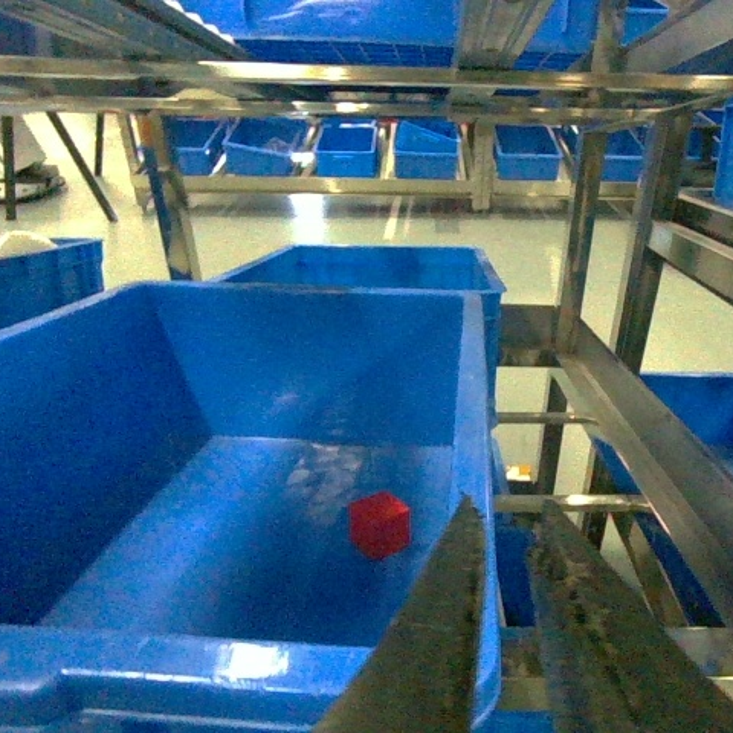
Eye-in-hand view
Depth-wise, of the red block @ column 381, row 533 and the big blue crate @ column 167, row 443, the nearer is the red block.
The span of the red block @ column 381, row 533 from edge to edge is 48mm.
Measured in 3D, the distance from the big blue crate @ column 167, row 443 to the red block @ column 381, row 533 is 310mm.
